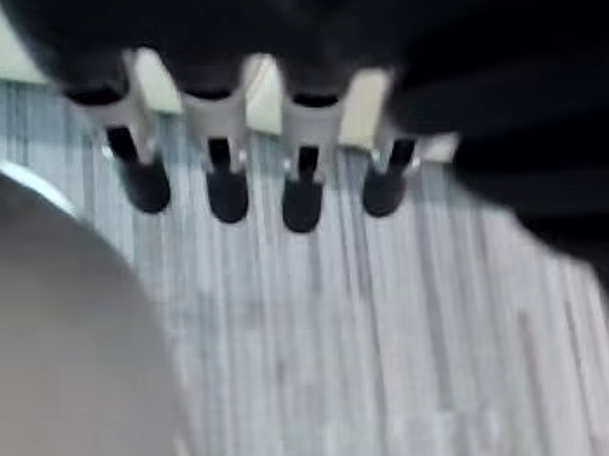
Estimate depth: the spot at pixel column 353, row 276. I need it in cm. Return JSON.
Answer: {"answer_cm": 73.0}
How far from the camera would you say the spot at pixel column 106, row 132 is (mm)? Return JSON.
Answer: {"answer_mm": 144}
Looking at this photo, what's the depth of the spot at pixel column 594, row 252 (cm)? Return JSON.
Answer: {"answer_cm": 7.0}
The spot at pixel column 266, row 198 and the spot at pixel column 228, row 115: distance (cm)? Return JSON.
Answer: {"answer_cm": 58.9}
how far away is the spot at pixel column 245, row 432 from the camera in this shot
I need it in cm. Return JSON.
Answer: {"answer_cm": 58.5}
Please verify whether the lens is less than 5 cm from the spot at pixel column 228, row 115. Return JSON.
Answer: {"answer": false}
